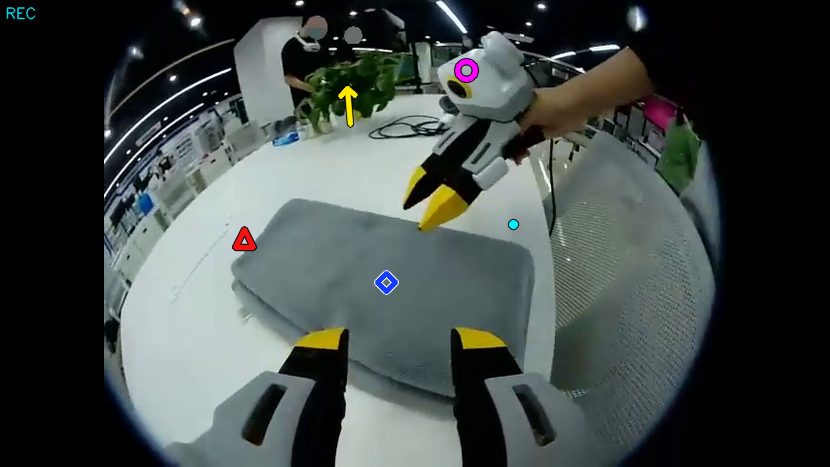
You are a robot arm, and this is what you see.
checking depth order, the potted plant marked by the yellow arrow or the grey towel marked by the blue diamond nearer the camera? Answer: the grey towel
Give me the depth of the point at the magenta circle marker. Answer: 4.7 inches
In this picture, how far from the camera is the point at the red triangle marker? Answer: 11.4 inches
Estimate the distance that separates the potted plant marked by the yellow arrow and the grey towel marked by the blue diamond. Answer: 23.9 inches
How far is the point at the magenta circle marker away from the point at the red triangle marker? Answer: 16.1 inches
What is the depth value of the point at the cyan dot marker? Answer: 10.4 inches
